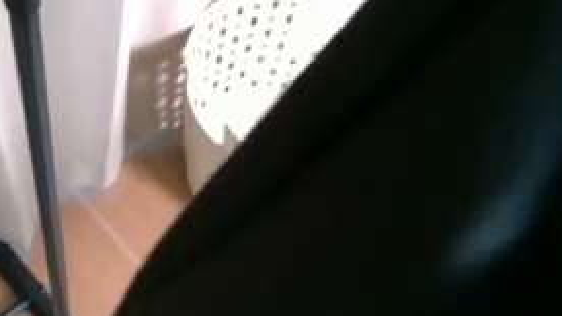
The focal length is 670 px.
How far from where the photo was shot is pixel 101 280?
113.5 centimetres

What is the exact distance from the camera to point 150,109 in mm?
1161

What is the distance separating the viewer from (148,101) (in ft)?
3.73

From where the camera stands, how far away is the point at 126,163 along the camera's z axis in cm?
127.6

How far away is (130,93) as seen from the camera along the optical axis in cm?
108.1

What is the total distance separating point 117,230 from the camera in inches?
47.23

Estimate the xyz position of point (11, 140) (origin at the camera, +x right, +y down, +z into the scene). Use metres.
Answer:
(-0.367, -0.024, 0.866)

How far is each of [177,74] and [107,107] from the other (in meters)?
0.16

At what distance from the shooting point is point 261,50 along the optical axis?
122.1 centimetres

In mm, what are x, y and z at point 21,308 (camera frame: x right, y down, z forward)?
(-433, 253, 1059)

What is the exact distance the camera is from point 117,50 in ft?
3.00

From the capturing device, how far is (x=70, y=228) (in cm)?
118.1

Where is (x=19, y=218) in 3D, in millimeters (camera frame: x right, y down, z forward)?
(-427, 99, 1038)
